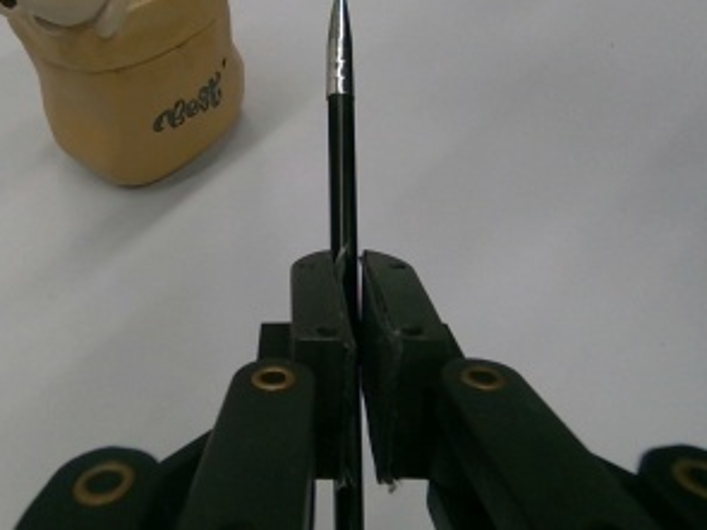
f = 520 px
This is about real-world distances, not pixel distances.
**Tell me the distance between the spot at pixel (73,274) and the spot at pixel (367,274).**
152 mm.

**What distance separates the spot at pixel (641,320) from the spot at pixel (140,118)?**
199 mm.

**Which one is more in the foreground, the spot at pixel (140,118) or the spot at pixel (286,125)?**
The spot at pixel (140,118).

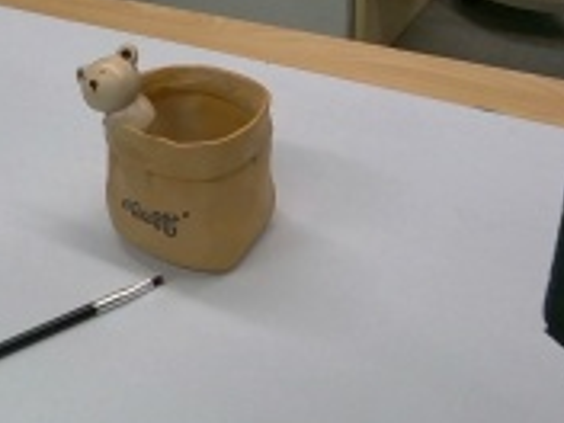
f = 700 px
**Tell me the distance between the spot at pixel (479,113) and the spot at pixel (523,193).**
81 mm.

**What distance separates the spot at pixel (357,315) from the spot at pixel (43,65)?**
334 mm.

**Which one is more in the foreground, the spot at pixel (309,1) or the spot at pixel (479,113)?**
The spot at pixel (479,113).

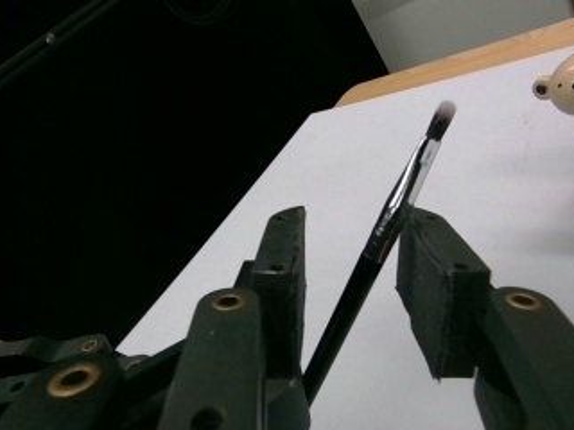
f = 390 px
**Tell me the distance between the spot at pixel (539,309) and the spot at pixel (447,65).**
499 mm.

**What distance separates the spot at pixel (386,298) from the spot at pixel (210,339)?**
216 mm.

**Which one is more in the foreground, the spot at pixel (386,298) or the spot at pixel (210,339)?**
The spot at pixel (210,339).

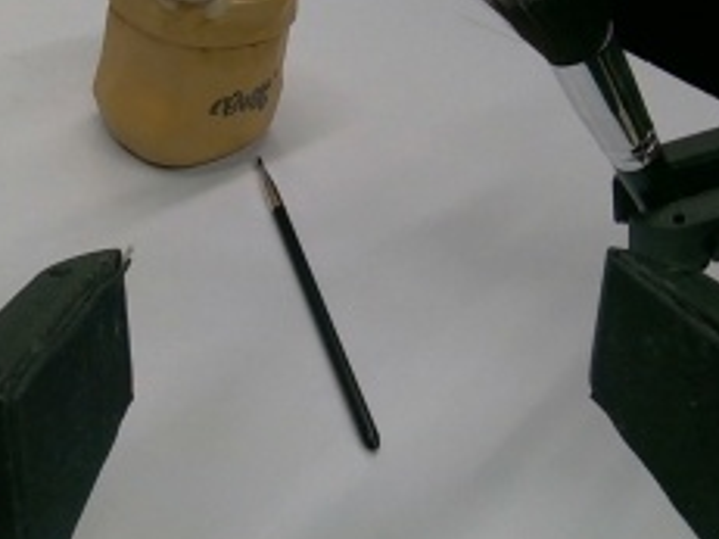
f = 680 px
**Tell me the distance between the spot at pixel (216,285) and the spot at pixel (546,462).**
133 mm.

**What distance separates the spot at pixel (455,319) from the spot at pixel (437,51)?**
229 mm.

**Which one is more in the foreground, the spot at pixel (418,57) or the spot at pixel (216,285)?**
The spot at pixel (216,285).

